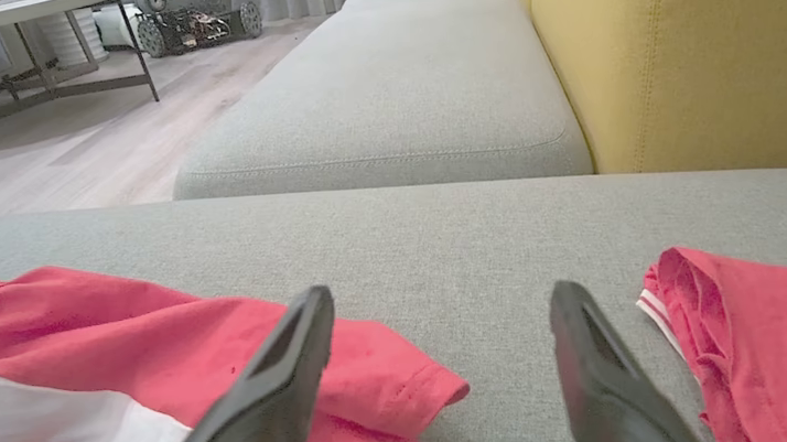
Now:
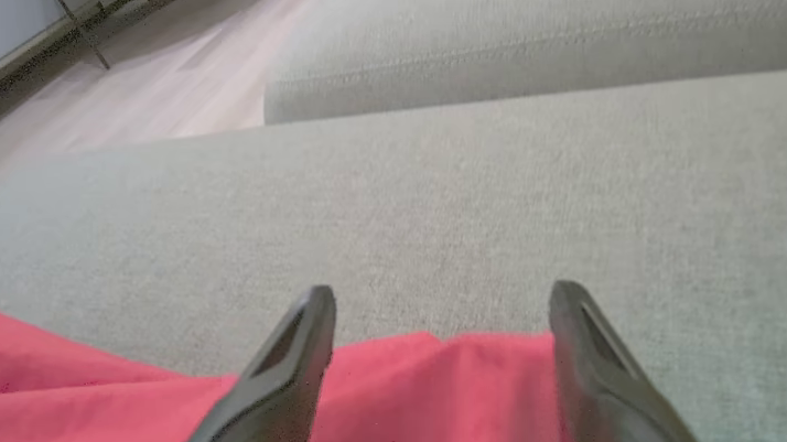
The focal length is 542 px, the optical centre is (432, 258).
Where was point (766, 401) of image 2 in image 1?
[459, 290]
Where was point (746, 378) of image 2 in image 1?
[453, 284]
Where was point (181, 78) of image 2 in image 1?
[52, 172]
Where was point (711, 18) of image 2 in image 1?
[486, 151]
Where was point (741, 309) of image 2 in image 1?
[456, 263]
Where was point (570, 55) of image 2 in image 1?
[403, 168]
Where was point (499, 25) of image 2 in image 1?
[358, 146]
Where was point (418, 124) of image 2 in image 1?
[306, 197]
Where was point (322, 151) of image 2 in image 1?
[243, 210]
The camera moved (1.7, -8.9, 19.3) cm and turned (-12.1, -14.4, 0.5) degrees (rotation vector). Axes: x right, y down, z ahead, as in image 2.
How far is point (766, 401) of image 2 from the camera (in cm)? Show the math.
In image 1: (459, 290)
Lens distortion: small
Corrected for the turn = (459, 290) rotated by (12.1, 14.4, -0.5) degrees = (602, 172)
Parallax in y = 172 - 401 = -229 px
Pixels from centre = 172 - 258 = -86 px
Depth = (focal length × move down - pixels from centre × move ahead) / parallax = (542 × (-8.9) - (-86) × 19.3) / (-229) = (-4823.8 - (-1659.8)) / (-229) = -3164 / (-229) = 13.8 cm
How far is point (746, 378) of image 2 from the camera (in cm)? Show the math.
In image 1: (453, 284)
Lens distortion: small
Corrected for the turn = (453, 284) rotated by (12.1, 14.4, -0.5) degrees = (595, 166)
Parallax in y = 166 - 378 = -212 px
Pixels from centre = 166 - 258 = -92 px
Depth = (focal length × move down - pixels from centre × move ahead) / parallax = (542 × (-8.9) - (-92) × 19.3) / (-212) = (-4823.8 - (-1775.6)) / (-212) = -3048.2 / (-212) = 14.4 cm
